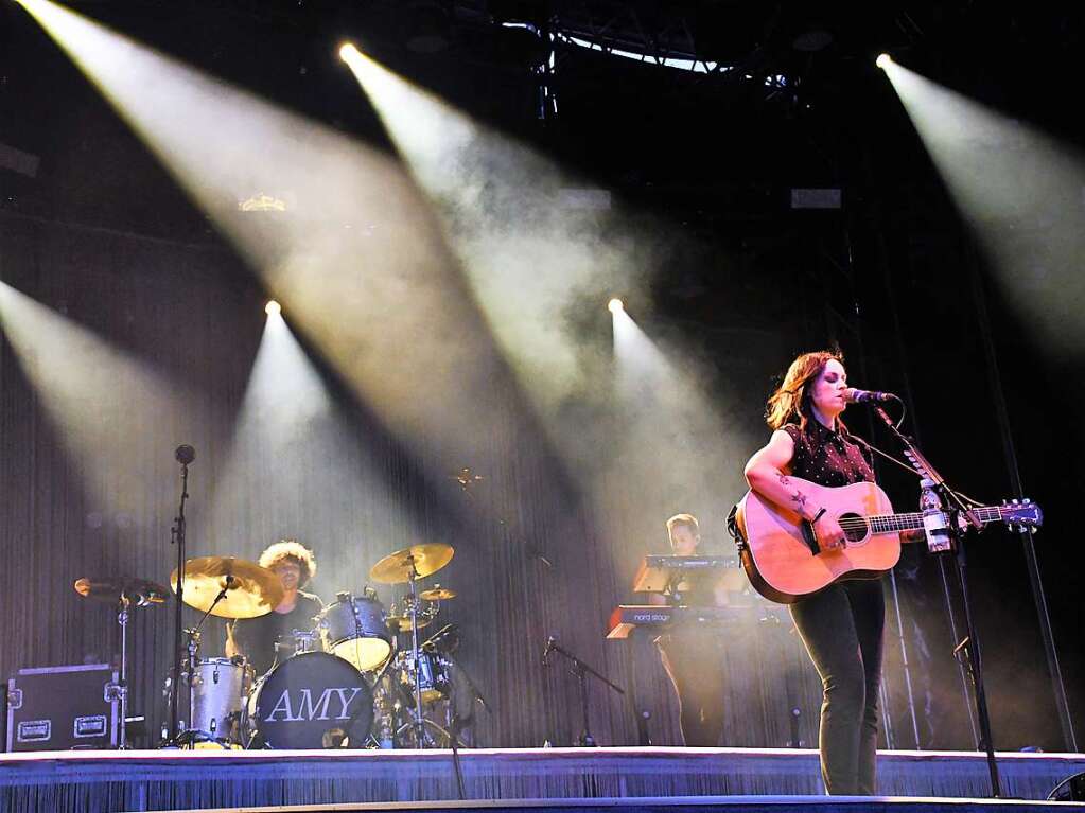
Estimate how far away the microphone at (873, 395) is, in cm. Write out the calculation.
Edges: (846, 398), (901, 398)
Physical size parallel to the image plane ≈ 19.5 cm
Size in pixels = 901 - 846 = 55 px
Focal length ≈ 1140 px
Depth = focal length * physical size / size in pixels = 1140 * 19.5 / 55 = 404.2 cm
